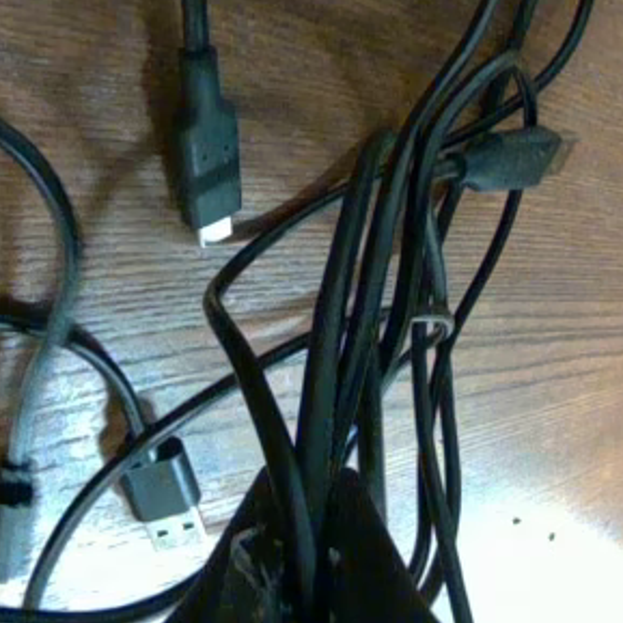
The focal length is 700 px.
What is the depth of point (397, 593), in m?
0.062
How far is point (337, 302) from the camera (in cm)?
10.6
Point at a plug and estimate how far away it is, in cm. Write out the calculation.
Pixel: (158, 481)
Edge pixels: (132, 511), (198, 484)
Size in the image = √((198 − 132)² + (511 − 484)²) = 71 px
True size ≈ 1.5 cm
Depth = focal length × true size ÷ size in the image = 700 × 1.5 ÷ 71 = 14.8 cm
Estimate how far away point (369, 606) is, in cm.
6.0
